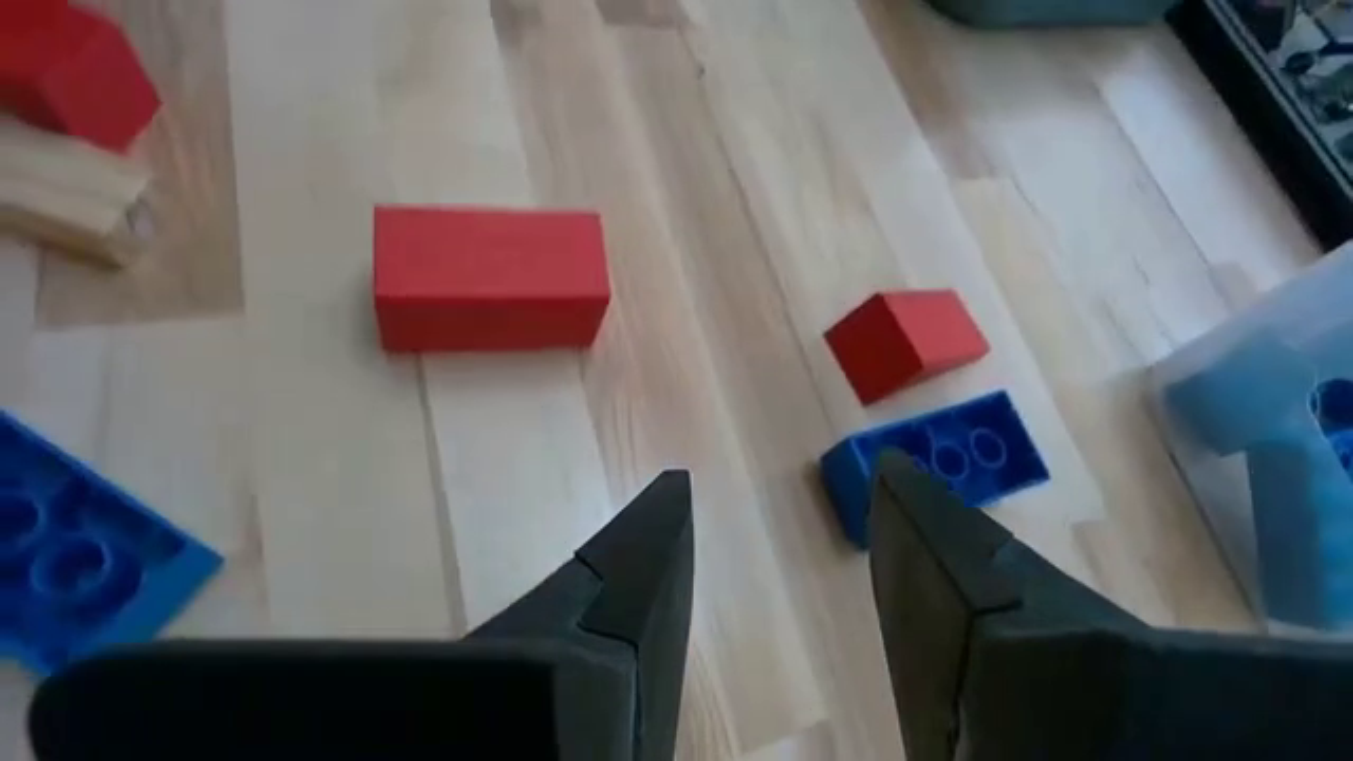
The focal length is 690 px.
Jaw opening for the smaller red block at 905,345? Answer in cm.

Probably around 3.1 cm.

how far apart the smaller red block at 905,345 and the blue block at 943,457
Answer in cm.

Straight line: 3.7 cm.

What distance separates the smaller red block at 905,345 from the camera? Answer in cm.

Around 21.9 cm.

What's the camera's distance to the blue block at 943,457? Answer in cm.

About 21.1 cm.

